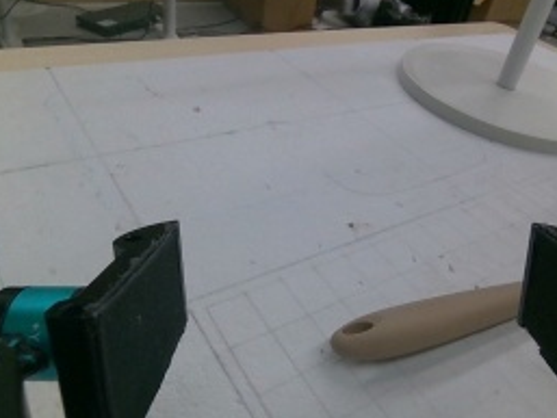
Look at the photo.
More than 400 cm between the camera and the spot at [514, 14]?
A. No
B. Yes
A.
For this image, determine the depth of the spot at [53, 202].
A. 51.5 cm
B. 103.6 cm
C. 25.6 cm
C.
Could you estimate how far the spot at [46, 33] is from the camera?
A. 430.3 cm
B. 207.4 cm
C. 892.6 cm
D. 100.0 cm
B.
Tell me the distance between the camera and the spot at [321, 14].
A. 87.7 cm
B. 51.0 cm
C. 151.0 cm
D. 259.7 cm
D.
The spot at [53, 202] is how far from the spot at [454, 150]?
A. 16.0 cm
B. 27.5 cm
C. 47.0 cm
B.
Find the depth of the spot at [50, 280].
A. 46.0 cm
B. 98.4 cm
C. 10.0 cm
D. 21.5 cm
D.
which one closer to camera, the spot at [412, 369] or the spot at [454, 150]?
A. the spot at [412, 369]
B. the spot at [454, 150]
A.
